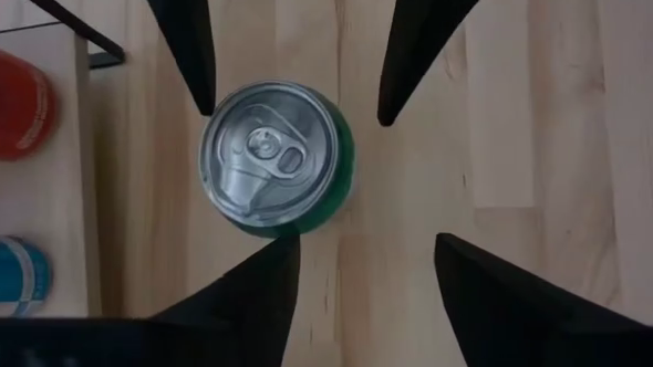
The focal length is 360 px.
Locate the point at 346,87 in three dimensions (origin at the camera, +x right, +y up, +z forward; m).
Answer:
(0.015, 0.068, 0.257)

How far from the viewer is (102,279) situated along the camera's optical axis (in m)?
0.265

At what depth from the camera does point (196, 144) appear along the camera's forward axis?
0.266 metres

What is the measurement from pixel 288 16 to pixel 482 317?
0.252 meters

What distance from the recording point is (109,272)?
26.5 cm

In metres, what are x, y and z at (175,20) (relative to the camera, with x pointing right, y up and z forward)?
(-0.044, 0.048, 0.107)

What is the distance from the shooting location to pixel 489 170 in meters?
0.241

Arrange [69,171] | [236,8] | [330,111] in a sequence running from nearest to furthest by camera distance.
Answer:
[330,111] < [69,171] < [236,8]

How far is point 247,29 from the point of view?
27.0cm

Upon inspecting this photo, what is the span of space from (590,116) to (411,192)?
0.131 m

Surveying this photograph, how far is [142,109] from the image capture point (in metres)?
0.274

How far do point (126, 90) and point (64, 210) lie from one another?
103mm

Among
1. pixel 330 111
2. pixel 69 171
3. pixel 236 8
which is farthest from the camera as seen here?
pixel 236 8

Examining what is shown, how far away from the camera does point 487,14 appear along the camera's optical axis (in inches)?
9.83

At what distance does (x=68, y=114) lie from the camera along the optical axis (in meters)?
0.231

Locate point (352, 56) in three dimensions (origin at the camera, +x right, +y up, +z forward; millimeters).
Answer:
(19, 91, 259)

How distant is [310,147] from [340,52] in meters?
0.156

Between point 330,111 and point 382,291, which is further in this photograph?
point 382,291

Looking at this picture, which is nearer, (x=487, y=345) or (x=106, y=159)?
(x=487, y=345)

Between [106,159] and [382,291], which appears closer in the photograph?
[382,291]

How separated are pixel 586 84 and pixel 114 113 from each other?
34.0 centimetres

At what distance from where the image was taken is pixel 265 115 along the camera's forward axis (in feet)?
0.430

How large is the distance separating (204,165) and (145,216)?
16.3 centimetres
